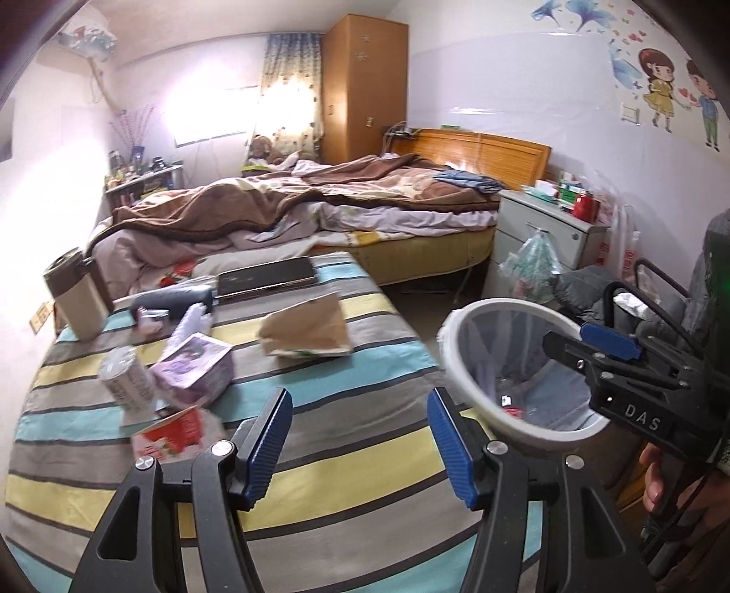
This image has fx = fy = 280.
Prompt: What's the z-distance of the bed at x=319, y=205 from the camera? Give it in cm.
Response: approx. 83.3 centimeters

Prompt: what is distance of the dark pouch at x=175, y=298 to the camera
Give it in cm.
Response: approx. 32.6 centimeters

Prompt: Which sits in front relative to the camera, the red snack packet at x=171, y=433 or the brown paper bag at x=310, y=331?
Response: the red snack packet

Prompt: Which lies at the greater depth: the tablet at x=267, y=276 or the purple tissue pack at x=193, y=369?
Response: the tablet

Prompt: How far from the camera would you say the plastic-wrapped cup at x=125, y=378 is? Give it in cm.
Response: approx. 17.9 centimeters

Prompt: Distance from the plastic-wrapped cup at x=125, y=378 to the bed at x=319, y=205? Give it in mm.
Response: approx. 779 millimeters

